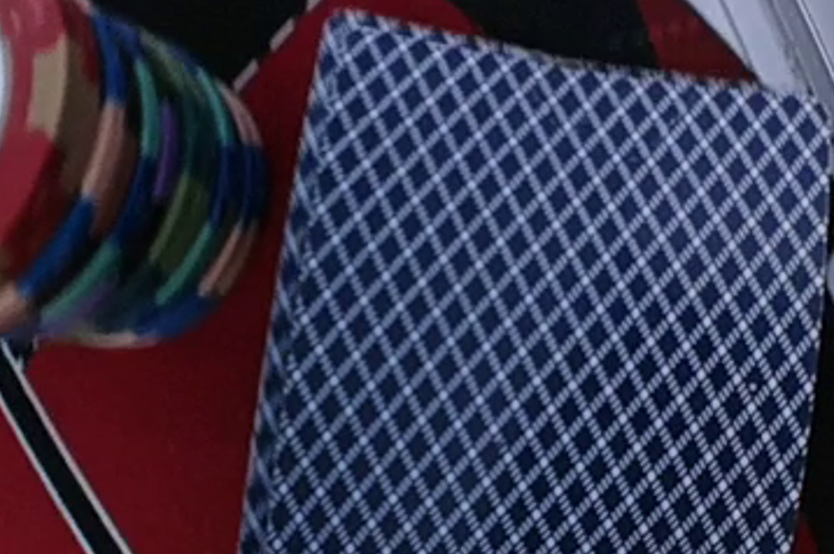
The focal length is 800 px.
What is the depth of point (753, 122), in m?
0.086
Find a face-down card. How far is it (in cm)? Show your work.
Position in the image: (539, 406)
Opposite edges: (265, 365), (806, 449)
Size in pixels = √((806 − 265)² + (449 − 365)²) = 547 px
Physical size ≈ 6.2 cm
Distance from the camera = focal length × physical size ÷ size in pixels = 800 × 6.2 ÷ 547 = 9.1 cm
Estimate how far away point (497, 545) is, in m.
0.085
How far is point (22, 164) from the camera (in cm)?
6.0
